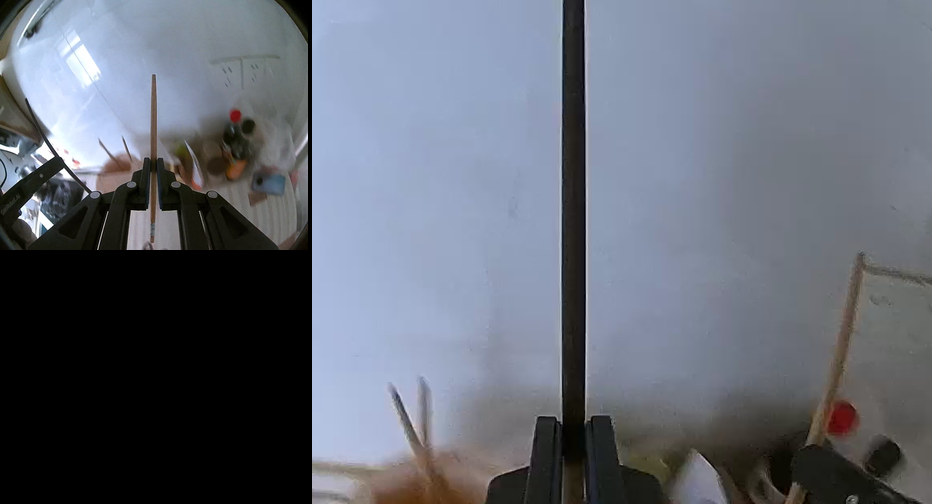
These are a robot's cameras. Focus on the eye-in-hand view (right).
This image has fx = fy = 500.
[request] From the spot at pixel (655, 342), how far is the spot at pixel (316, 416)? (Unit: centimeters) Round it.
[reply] 28cm.
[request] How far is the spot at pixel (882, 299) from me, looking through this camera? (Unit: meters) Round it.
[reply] 0.39m.
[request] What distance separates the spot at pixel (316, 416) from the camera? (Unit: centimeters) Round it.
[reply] 32cm.
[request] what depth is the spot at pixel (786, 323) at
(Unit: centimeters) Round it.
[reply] 38cm.
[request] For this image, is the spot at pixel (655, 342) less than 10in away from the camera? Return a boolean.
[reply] False
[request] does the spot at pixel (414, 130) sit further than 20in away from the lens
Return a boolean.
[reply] False
